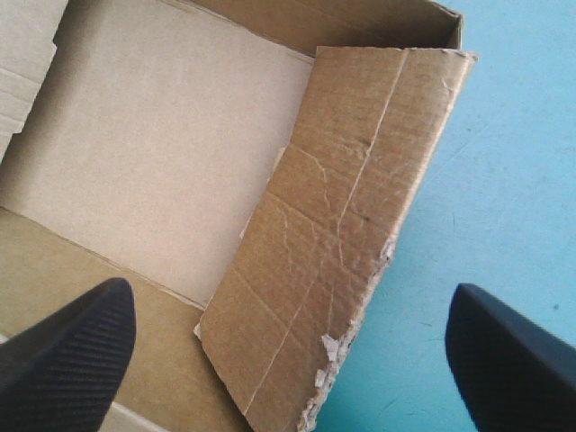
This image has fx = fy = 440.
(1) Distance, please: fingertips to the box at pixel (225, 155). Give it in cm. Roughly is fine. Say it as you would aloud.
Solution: Eighteen centimetres
